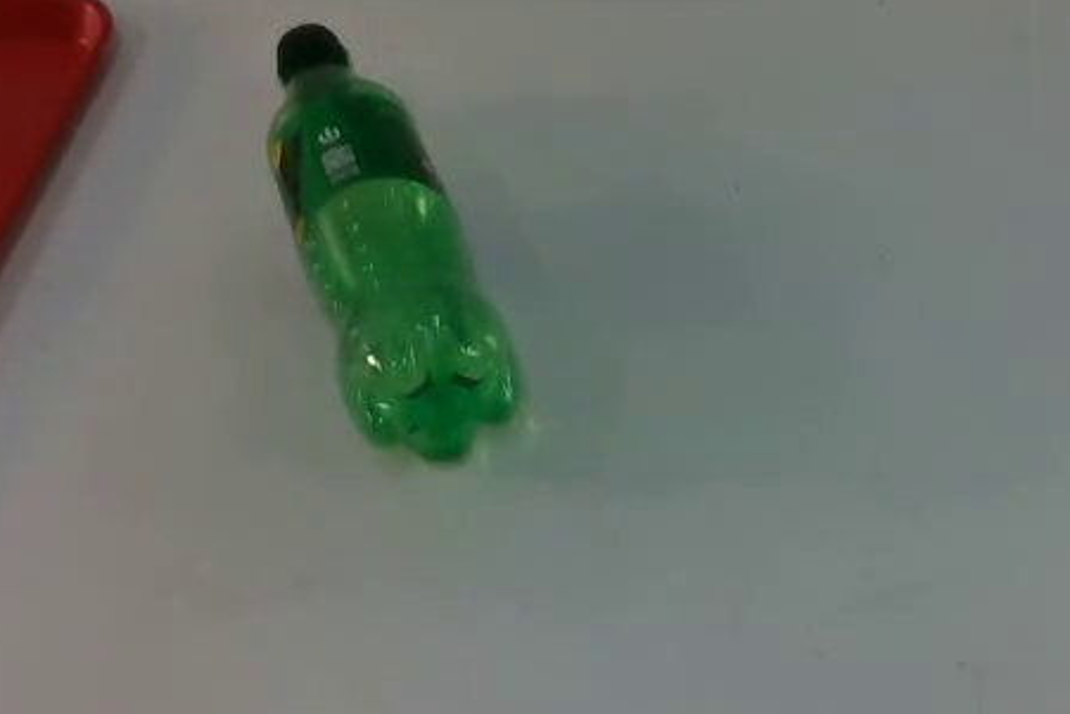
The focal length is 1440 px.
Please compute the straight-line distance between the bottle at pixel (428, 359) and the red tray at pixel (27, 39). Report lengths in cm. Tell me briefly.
Roughly 35.5 centimetres.
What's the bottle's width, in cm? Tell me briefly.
5.9 centimetres, roughly.
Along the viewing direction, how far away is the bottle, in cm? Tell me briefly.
50.0 centimetres, roughly.
